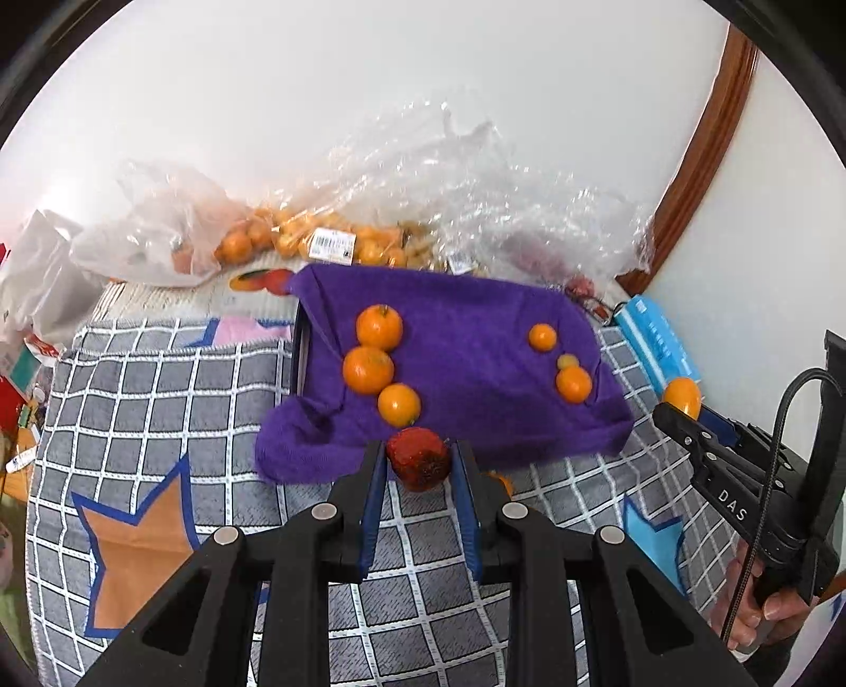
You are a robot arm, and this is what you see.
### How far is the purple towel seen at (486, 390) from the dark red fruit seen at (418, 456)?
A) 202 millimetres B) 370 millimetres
A

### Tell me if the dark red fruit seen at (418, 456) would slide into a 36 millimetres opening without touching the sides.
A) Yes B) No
A

